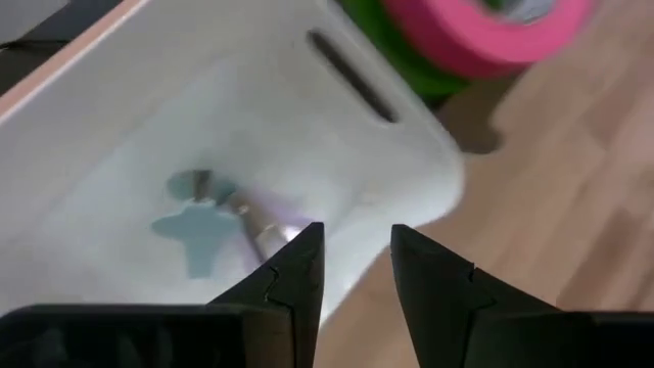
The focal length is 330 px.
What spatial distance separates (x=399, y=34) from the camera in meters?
0.174

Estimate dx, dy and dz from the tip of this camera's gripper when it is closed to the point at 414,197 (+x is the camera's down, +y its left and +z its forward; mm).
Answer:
(-14, -32, 56)

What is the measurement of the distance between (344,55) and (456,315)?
0.116m

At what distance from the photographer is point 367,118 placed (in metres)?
0.171

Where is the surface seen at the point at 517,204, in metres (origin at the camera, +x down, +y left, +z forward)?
(0.014, -0.148, 0.259)

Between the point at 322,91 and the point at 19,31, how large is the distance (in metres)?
0.508

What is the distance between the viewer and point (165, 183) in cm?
18.3

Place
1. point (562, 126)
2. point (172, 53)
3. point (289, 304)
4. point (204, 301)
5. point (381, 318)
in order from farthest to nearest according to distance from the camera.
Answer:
1. point (562, 126)
2. point (381, 318)
3. point (204, 301)
4. point (172, 53)
5. point (289, 304)

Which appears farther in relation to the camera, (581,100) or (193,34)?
(581,100)

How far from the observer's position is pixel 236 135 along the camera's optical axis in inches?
7.68

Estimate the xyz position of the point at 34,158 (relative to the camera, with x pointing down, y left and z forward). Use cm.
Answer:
(-1.1, 11.3, 12.5)

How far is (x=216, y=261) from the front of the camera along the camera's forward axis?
0.190m

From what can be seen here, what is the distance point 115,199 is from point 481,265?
24.7cm

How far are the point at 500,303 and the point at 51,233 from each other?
20.4 centimetres

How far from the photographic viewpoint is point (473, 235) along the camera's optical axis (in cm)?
24.7

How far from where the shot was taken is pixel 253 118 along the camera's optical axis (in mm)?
198

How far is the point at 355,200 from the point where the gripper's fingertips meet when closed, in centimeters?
10.7

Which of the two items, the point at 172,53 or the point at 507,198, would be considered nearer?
the point at 172,53

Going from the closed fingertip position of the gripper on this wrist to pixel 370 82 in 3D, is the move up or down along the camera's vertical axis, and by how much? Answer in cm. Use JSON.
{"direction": "up", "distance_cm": 6.5}

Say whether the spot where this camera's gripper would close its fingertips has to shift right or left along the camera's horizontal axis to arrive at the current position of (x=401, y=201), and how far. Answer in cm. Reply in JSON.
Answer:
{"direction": "right", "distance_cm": 2.8}

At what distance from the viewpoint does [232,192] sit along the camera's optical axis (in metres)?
0.194

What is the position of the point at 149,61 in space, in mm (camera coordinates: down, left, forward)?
(-54, 78, 142)

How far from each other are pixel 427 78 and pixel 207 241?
14.9cm

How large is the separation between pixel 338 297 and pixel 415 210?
0.056m

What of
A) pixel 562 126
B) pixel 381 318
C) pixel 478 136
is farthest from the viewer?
pixel 562 126

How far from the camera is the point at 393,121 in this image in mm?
157

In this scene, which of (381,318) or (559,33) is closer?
(559,33)
